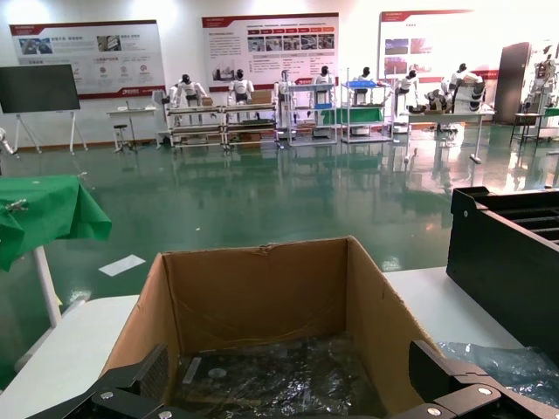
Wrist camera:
> Report the depth value at point (140, 244).
(a) 4 feet (b) 17 feet (c) 9 feet
(c) 9 feet
> How far into the scene is point (406, 42), counting from the camera?
(a) 20 feet (b) 10 feet
(a) 20 feet
> What is the Euclidean distance between point (279, 334) and point (241, 187)?
(a) 18 feet (b) 12 feet
(b) 12 feet
> distance from camera to point (241, 187)?
(a) 19 feet (b) 13 feet (c) 27 feet (d) 9 feet
(b) 13 feet
> Out of point (279, 334) and point (516, 75), which is closer in?
(a) point (279, 334) (b) point (516, 75)
(a) point (279, 334)
